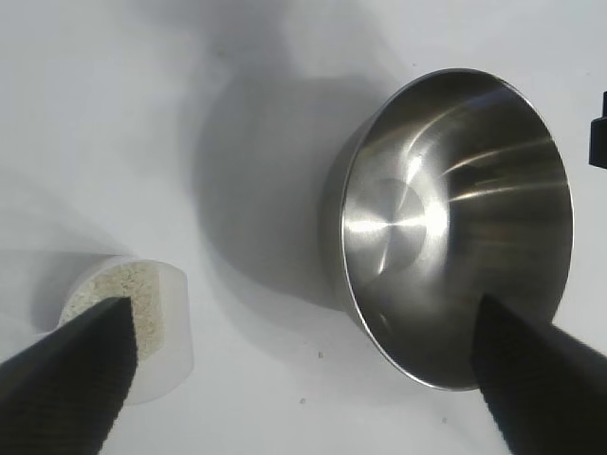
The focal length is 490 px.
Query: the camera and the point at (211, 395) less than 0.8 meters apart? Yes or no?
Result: Yes
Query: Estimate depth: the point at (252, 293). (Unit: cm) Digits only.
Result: 36.0
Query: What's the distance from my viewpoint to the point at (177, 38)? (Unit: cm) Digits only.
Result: 34.1
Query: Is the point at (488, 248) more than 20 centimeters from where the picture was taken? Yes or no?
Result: Yes
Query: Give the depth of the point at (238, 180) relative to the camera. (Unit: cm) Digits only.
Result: 35.8
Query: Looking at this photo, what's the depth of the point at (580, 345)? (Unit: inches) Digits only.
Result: 3.6
